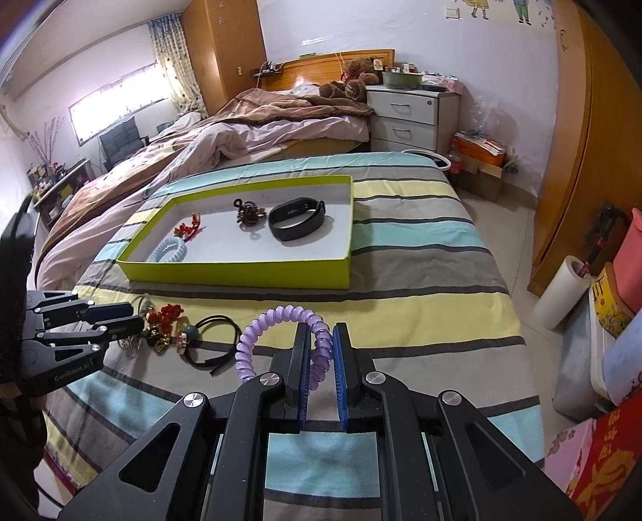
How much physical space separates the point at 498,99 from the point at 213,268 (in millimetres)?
1604

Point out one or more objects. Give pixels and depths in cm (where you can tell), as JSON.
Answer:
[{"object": "purple coil hair tie", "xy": [277, 325]}, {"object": "paper roll", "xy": [562, 293]}, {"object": "lime-green tray", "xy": [241, 273], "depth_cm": 20.2}, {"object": "red charm", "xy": [189, 229], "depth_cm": 28.6}, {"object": "light-blue coil tie", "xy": [169, 251]}, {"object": "striped bedspread", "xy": [421, 281], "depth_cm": 19.6}]

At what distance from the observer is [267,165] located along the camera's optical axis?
42.2 cm

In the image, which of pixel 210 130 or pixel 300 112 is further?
pixel 300 112

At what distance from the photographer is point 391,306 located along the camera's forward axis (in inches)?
7.28

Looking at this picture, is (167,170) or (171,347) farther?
(167,170)

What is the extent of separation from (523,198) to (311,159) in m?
1.490

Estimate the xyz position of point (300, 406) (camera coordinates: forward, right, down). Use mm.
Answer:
(67, -6, 42)

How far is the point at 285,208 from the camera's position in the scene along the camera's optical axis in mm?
277

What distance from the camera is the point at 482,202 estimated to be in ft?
3.777

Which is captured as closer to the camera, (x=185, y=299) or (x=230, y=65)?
(x=185, y=299)

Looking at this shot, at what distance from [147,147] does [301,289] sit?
6.978ft

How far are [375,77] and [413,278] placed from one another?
141.1cm

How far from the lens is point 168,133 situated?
1.945m

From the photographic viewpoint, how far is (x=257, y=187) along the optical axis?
31.0cm

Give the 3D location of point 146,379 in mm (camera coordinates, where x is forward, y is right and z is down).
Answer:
(158, -148, 95)

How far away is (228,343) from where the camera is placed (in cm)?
18.0

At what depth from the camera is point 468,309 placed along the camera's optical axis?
170 millimetres
